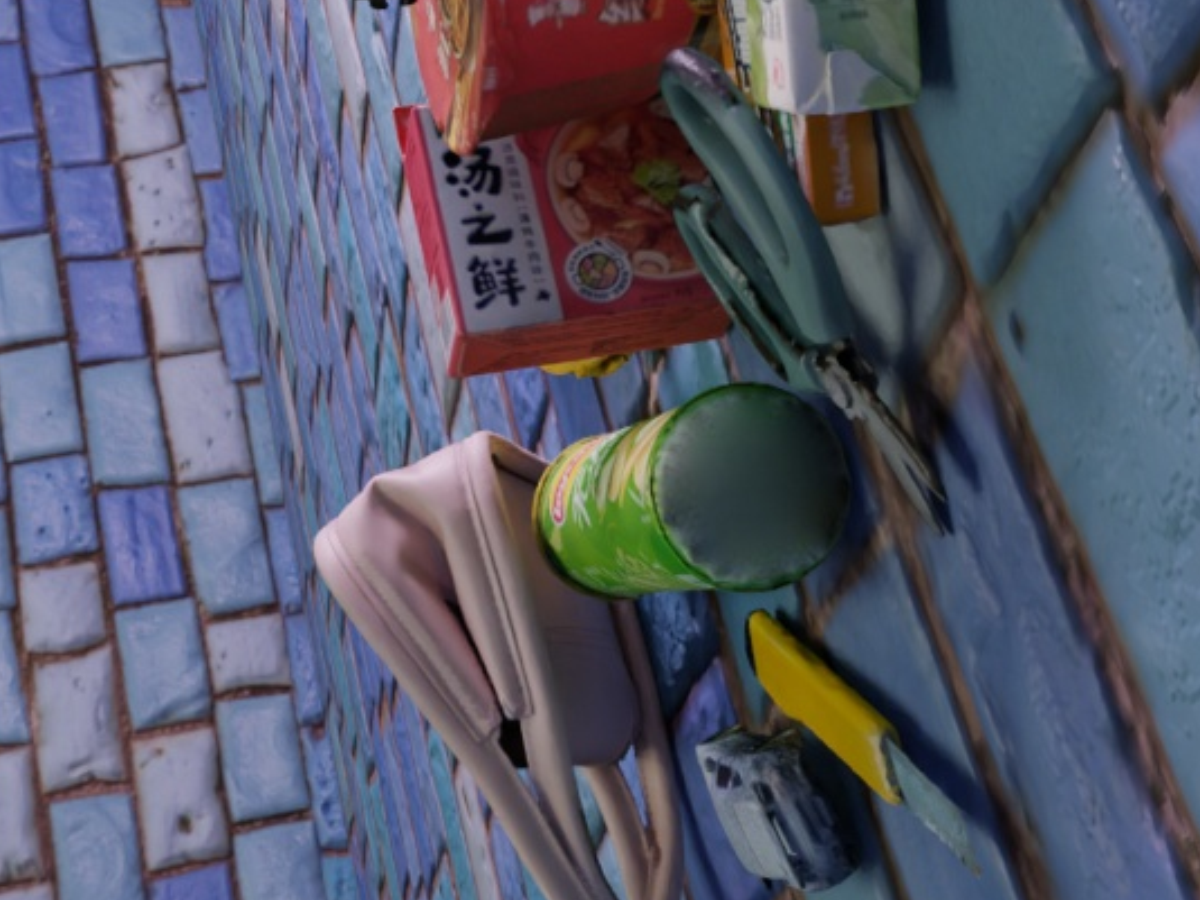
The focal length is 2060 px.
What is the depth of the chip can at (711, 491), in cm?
78.6
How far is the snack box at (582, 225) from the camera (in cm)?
81.4
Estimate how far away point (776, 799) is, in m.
0.754
